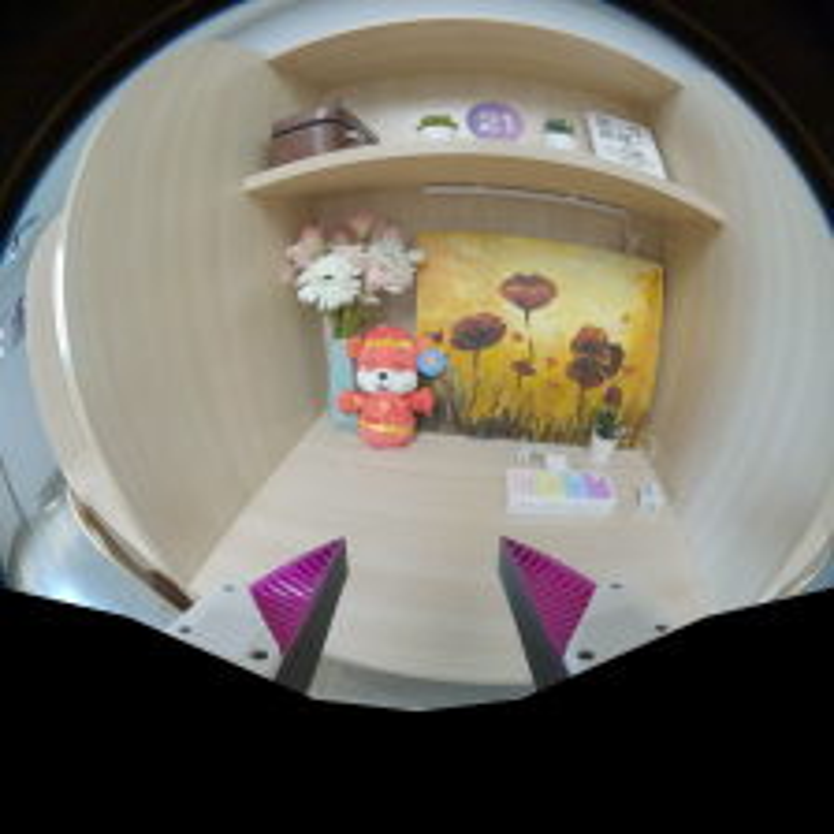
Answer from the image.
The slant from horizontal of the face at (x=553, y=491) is 4 degrees.
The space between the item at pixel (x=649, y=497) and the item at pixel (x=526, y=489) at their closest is 6.2 cm.
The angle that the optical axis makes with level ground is 30 degrees.
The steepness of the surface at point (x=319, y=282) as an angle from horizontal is 35 degrees.
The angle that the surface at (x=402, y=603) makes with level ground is 0 degrees.
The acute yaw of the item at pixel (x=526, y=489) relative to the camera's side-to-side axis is 7 degrees.
